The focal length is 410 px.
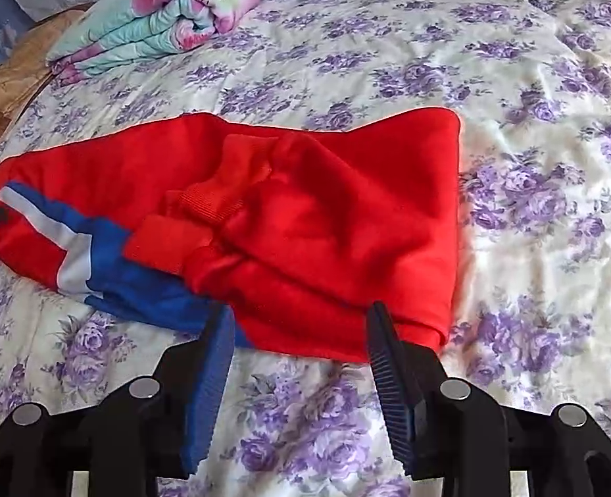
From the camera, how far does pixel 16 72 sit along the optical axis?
0.637 meters

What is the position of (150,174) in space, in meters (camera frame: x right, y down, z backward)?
(-0.125, -0.058, -0.309)

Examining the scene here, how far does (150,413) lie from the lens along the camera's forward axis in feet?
0.237

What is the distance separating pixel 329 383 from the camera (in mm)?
175

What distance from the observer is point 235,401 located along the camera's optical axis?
0.182 m

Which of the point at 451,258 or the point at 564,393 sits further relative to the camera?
the point at 451,258

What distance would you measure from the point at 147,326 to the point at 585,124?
316 millimetres

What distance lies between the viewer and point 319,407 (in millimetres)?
168

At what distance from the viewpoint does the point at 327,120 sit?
315 mm

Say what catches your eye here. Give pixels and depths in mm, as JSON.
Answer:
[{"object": "bunched cuffs", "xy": [220, 210], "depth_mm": 246}]

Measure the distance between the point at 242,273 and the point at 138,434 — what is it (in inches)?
5.92

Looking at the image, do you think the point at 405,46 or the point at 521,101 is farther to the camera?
the point at 405,46

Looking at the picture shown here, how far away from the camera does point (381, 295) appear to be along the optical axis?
17.5cm

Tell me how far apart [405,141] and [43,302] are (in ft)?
0.873

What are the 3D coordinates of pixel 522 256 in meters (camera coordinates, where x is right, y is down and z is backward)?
(0.108, 0.006, -0.182)

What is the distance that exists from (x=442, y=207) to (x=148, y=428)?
0.166 metres

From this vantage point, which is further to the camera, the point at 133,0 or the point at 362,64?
the point at 133,0

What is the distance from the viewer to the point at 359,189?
206mm
